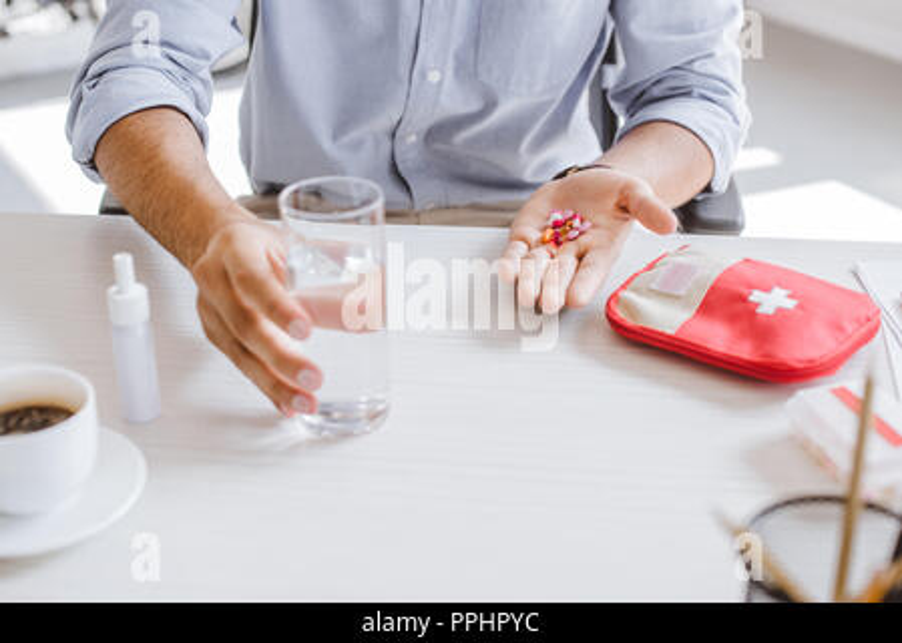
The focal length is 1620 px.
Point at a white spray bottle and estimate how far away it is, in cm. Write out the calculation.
Pixel: (133, 344)
Opposite edges: (121, 254), (141, 422)
Apparent span = √((141 − 121)² + (422 − 254)²) = 169 px
True span ≈ 10.0 cm
Depth = focal length × true span / apparent span = 1620 × 10.0 / 169 = 95.9 cm
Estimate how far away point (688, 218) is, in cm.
126.3
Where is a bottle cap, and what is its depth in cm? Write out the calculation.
Pixel: (127, 294)
Opposite edges: (121, 254), (131, 324)
Apparent span = √((131 − 121)² + (324 − 254)²) = 71 px
True span ≈ 4.1 cm
Depth = focal length × true span / apparent span = 1620 × 4.1 / 71 = 93.5 cm
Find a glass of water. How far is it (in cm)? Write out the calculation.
Pixel: (342, 296)
Opposite edges: (330, 177), (354, 433)
Apparent span = √((354 − 330)² + (433 − 177)²) = 257 px
True span ≈ 14.9 cm
Depth = focal length × true span / apparent span = 1620 × 14.9 / 257 = 93.9 cm
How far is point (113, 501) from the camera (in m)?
0.885
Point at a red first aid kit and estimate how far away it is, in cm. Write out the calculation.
Pixel: (744, 316)
Opposite edges: (611, 296), (874, 334)
Apparent span = √((874 − 611)² + (334 − 296)²) = 266 px
True span ≈ 17.0 cm
Depth = focal length × true span / apparent span = 1620 × 17.0 / 266 = 103.5 cm
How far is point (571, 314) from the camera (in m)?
1.084
